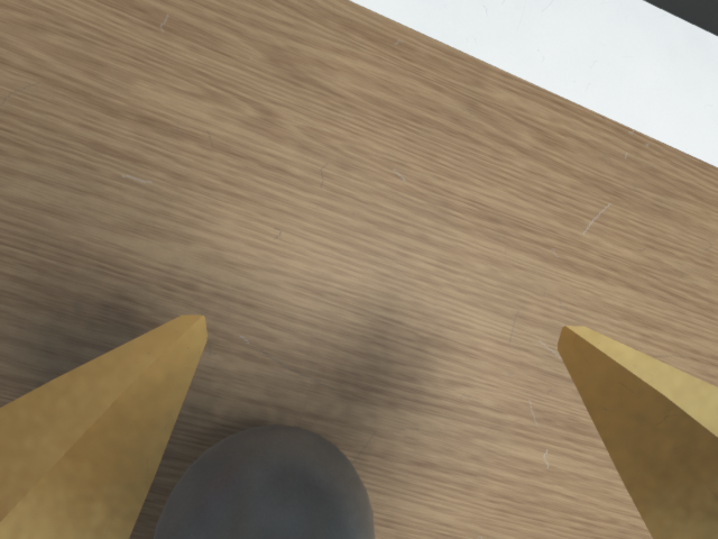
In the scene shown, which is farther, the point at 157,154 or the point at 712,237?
the point at 712,237

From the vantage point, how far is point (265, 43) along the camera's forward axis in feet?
0.598

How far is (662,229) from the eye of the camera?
21.7cm

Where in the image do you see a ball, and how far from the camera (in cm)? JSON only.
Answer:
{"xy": [269, 491], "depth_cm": 10.8}

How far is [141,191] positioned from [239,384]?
8.6cm

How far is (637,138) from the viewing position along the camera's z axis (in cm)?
22.0

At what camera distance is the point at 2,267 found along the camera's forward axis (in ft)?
0.496

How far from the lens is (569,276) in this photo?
0.202 m

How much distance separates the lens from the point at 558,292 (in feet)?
0.654

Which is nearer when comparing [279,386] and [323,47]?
[279,386]

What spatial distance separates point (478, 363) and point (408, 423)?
41 mm

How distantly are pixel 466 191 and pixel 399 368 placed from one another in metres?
0.088

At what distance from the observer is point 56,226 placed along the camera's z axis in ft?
0.513

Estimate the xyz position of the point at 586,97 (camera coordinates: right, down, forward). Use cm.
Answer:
(11.9, -9.0, 21.6)

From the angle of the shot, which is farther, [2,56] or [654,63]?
[654,63]

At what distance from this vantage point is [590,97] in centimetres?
21.7

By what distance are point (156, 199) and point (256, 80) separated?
6.7 centimetres

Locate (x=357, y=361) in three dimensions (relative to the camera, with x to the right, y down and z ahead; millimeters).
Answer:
(-1, 39, 175)
